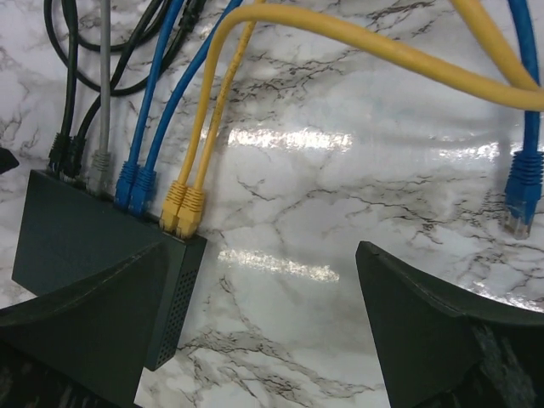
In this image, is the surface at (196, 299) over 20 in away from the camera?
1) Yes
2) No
2)
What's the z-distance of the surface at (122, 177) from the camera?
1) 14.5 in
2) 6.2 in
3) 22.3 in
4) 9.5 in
4)
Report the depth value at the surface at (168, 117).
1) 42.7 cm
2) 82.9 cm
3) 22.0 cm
3)
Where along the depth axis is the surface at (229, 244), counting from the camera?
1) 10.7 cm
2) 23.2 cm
2)
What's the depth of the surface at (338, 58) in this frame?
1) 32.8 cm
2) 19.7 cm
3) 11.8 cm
2)
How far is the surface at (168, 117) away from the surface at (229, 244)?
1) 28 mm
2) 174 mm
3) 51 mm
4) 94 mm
4)
